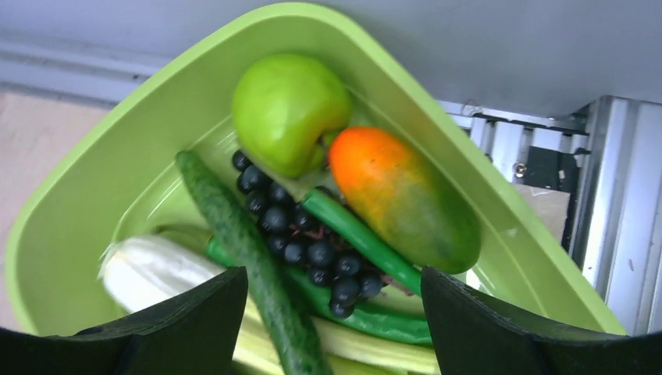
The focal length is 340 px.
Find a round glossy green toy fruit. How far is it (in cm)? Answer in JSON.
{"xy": [290, 101], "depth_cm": 20.3}
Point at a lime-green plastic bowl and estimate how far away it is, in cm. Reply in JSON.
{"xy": [111, 193], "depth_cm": 24.2}
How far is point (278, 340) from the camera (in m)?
0.21
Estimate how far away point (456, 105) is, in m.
0.30
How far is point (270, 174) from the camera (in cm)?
22.1
